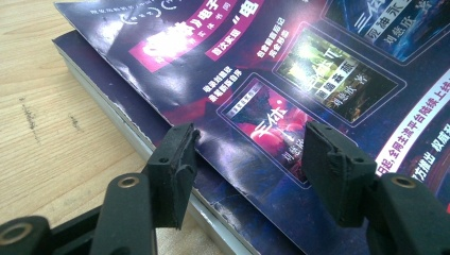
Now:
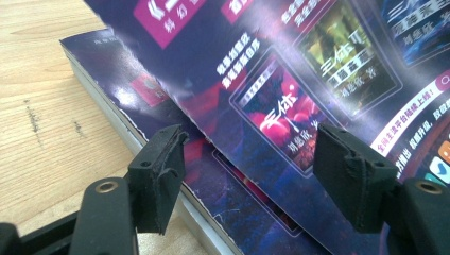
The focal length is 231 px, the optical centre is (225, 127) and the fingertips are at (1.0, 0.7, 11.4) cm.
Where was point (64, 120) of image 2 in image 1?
[60, 116]
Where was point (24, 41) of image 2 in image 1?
[17, 41]
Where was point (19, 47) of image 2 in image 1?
[12, 46]
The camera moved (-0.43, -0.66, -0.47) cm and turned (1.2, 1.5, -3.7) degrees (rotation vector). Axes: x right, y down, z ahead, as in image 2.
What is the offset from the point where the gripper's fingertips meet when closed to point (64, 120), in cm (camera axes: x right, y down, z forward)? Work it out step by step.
In image 1: (60, 116)
Lens distortion: small
With the camera's turn undone = (60, 116) rotated by (-1.2, -1.5, 3.7) degrees = (52, 110)
Shift in x = 52 − 64 = -12 px
Pixels from centre = 52 − 225 = -173 px
Depth = (focal length × move right − pixels from centre × move ahead) ÷ shift = (231 × (-0.43) − (-173) × (-0.47)) ÷ (-12) = (-99.33 − 81.31) ÷ (-12) = -180.64 ÷ (-12) = 15.1 cm
Right of the camera = (x − centre x) × depth ÷ focal length = (64 − 225) × 15.1 ÷ 231 = -10.5 cm
Down from the camera = (y − centre y) × depth ÷ focal length = (120 − 127) × 15.1 ÷ 231 = -0.5 cm
Offset = (right, down, depth) − fingertips = (-10.5, -0.5, 15.1) − (1.0, 0.7, 11.4) = (-11.5, -1.2, 3.7) cm
Is that point where the fingertips would close? no
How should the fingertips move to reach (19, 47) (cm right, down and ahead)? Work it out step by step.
In image 1: (12, 46)
Lens distortion: small
With the camera's turn undone = (12, 46) rotated by (-1.2, -1.5, 3.7) degrees = (8, 36)
Shift in x = 8 − 19 = -11 px
Pixels from centre = 8 − 225 = -217 px
Depth = (focal length × move right − pixels from centre × move ahead) ÷ shift = (231 × (-0.43) − (-217) × (-0.47)) ÷ (-11) = (-99.33 − 101.99) ÷ (-11) = -201.32 ÷ (-11) = 18.3 cm
Right of the camera = (x − centre x) × depth ÷ focal length = (19 − 225) × 18.3 ÷ 231 = -16.3 cm
Down from the camera = (y − centre y) × depth ÷ focal length = (47 − 127) × 18.3 ÷ 231 = -6.3 cm
Offset = (right, down, depth) − fingertips = (-16.3, -6.3, 18.3) − (1.0, 0.7, 11.4) = (-17.3, -7.0, 6.9) cm
Is that point where the fingertips would close? no
